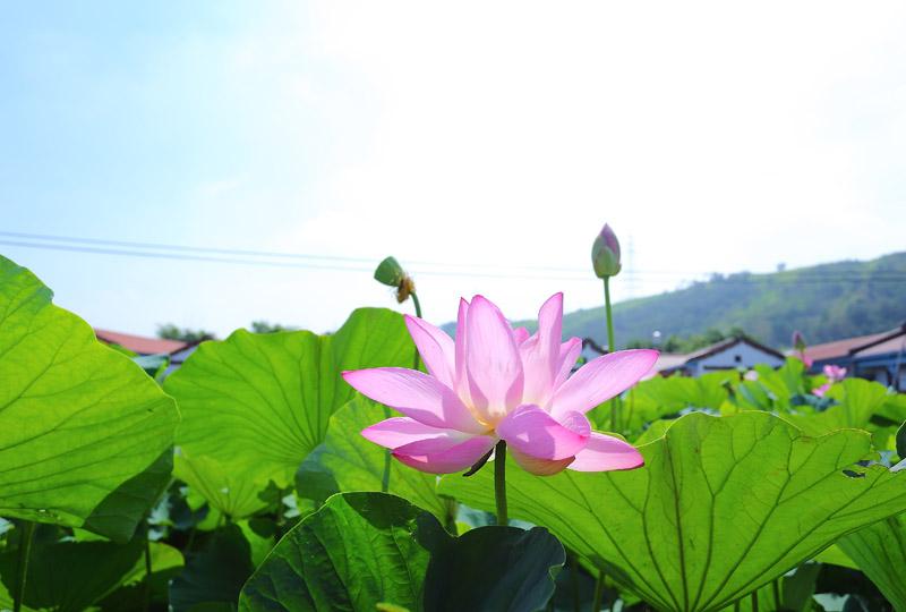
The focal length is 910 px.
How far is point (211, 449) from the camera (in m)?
1.25
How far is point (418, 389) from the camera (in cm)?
70.6
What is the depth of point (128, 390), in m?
0.84
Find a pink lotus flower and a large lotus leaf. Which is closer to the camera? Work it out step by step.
Pink lotus flower: pixel (502, 396), depth ≈ 70.6 cm
Large lotus leaf: pixel (278, 392), depth ≈ 119.3 cm
Compare the depths: 70.6 < 119.3
Closer: pink lotus flower
